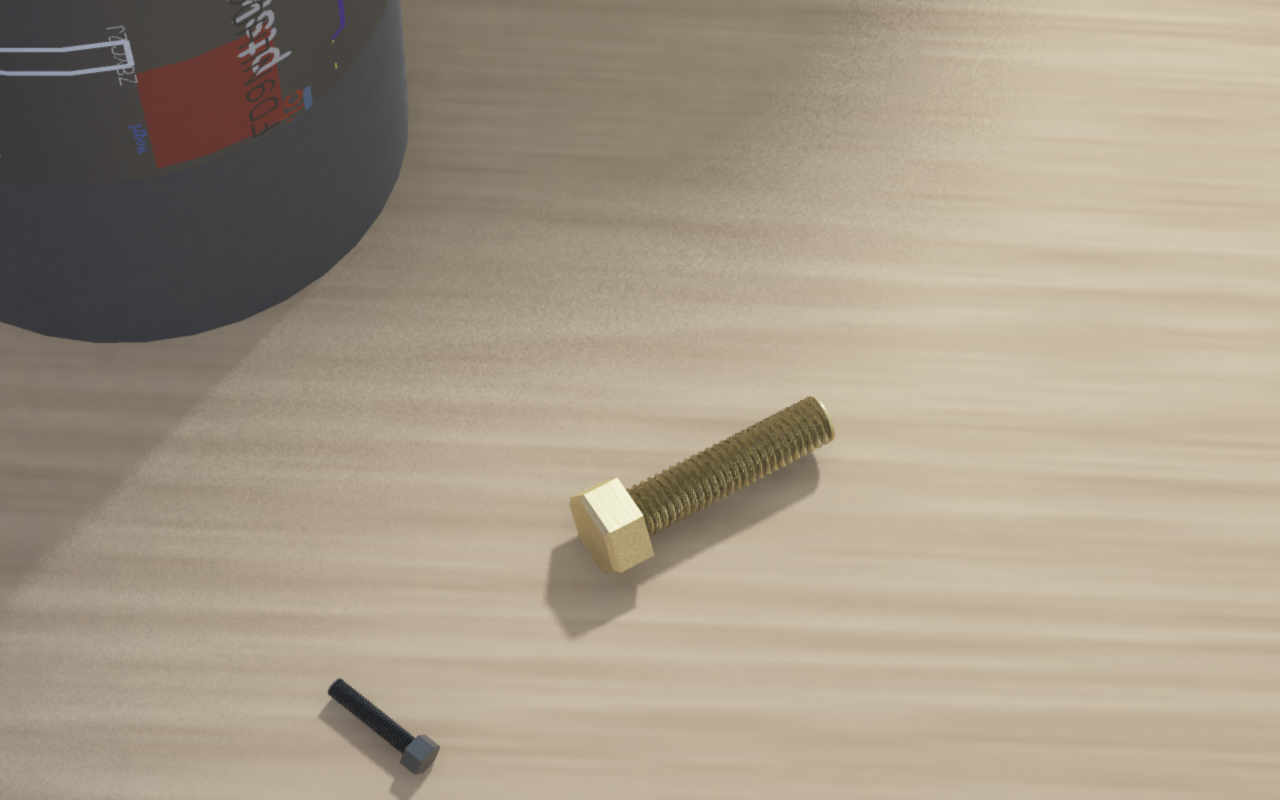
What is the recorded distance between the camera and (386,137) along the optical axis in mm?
335

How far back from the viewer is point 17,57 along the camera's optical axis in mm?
272

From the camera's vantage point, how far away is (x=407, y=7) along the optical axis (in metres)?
0.368

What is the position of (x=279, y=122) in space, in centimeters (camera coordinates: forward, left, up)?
(30.1, 5.1, 4.0)

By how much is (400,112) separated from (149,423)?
65mm

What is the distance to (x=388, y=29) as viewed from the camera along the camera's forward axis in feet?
1.051

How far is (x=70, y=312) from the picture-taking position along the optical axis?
0.322 m

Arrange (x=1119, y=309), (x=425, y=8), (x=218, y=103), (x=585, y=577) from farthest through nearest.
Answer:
(x=425, y=8), (x=1119, y=309), (x=585, y=577), (x=218, y=103)

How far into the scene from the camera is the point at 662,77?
1.189ft

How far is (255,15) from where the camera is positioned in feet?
0.922

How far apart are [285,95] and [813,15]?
11.2 centimetres

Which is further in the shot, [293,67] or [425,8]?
[425,8]

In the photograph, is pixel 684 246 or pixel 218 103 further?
pixel 684 246

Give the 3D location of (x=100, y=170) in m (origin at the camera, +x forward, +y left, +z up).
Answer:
(0.293, 0.075, 0.032)

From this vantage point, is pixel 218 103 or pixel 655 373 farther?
pixel 655 373

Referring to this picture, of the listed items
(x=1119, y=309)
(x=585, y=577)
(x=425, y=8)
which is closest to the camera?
(x=585, y=577)

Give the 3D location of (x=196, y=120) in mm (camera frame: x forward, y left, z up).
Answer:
(290, 61, 38)

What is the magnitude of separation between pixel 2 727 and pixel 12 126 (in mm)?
83

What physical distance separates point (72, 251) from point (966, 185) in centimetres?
14.5

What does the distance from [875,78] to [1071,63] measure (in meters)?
0.035

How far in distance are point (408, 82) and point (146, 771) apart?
0.422 ft

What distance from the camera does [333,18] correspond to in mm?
296

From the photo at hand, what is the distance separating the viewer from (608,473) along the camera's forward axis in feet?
1.051
